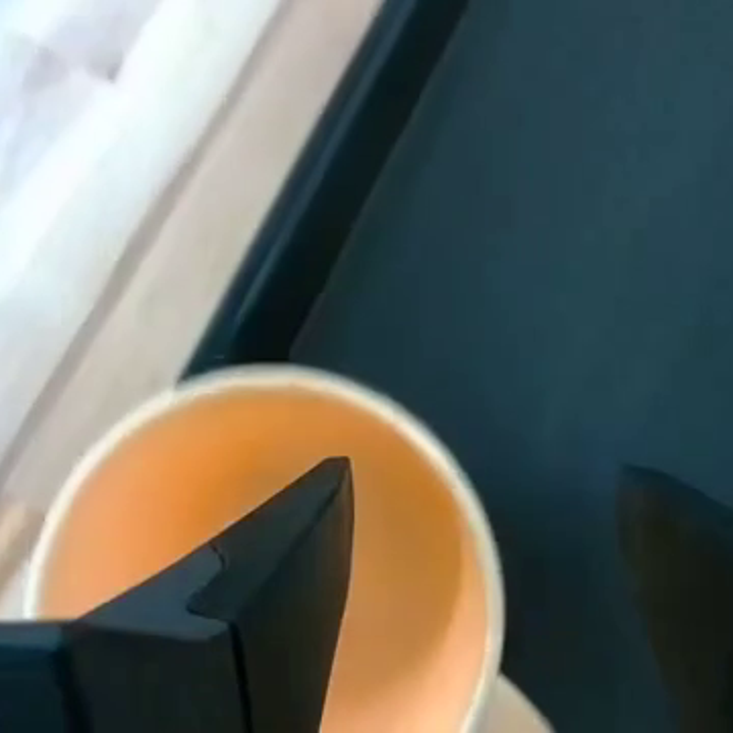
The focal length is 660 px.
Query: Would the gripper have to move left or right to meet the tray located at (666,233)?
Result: right
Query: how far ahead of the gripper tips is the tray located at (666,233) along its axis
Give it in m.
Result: 0.15
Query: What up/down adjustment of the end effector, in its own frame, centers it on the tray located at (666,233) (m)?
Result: 0.02 up
